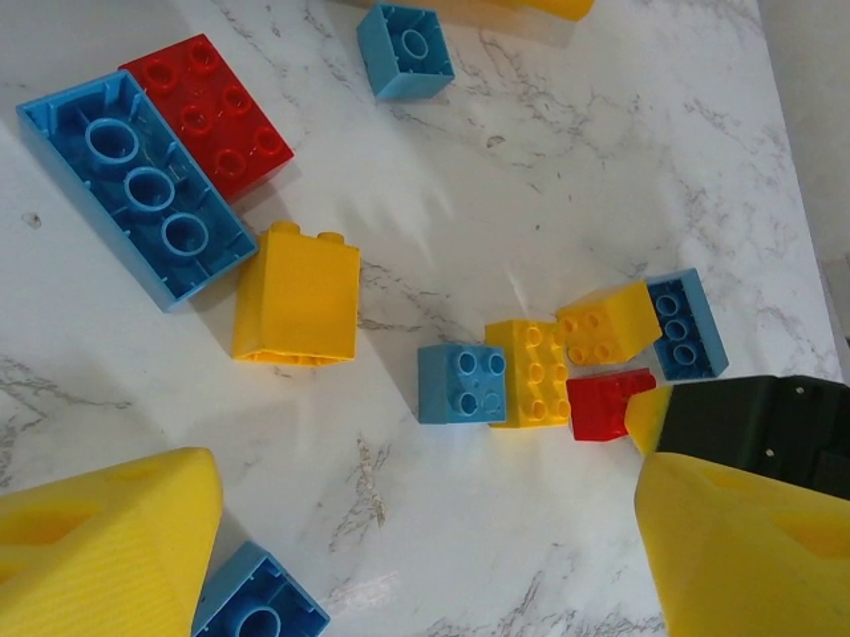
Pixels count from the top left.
Would the horizontal pixel coordinate of the centre be smaller than that of the blue oblong lego near (98, 136)?
[A] yes [B] no
[B] no

Quick one: tapping the yellow brick near (612, 324) to move it nearer the yellow lego near (296, 304). left or right side, as seen in the image?
[A] right [B] left
[A] right

If a vertical line is drawn on the image halfway between the blue oblong lego near (98, 136) and the yellow lego near (296, 304), is the blue oblong lego near (98, 136) to its right or left?
[A] left [B] right
[A] left

If you spun the picture half a turn, which of the yellow lego near (296, 304) or the blue oblong lego near (98, 136) would sit lower in the frame?
[A] the yellow lego [B] the blue oblong lego
[B] the blue oblong lego

For a narrow frame that holds only half the photo, left or right, which half should go in so the yellow brick near (612, 324) is included?
[A] left [B] right
[B] right

Suppose a cable pulls the yellow brick near (612, 324) and the blue oblong lego near (98, 136) toward the lens at the same speed. Does the blue oblong lego near (98, 136) arrive first?
[A] yes [B] no
[A] yes

